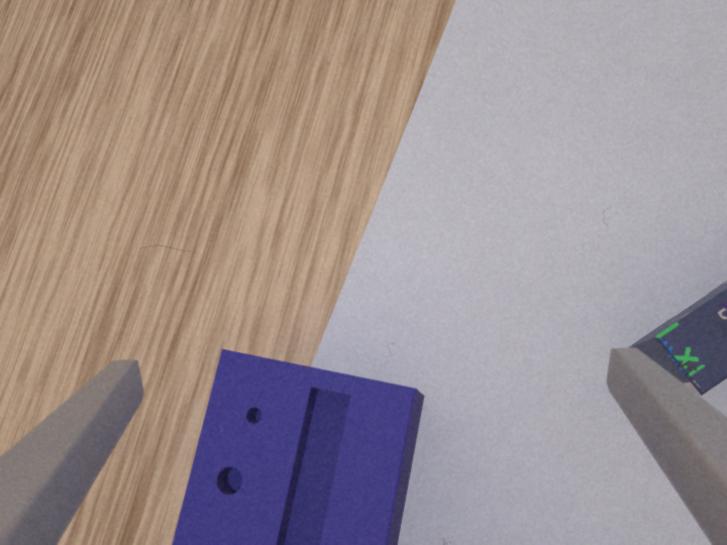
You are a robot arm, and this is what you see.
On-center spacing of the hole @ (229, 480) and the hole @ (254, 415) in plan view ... 17mm
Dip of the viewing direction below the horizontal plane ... 74 degrees
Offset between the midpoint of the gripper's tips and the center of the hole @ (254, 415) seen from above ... 38mm
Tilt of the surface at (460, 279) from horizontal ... 0 degrees
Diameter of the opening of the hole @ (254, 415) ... 4mm
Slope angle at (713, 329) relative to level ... 0 degrees
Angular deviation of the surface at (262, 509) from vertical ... 90 degrees
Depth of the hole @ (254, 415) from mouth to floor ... 8mm
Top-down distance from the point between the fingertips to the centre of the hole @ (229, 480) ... 49mm
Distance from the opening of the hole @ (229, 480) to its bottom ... 8mm
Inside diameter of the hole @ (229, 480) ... 7mm
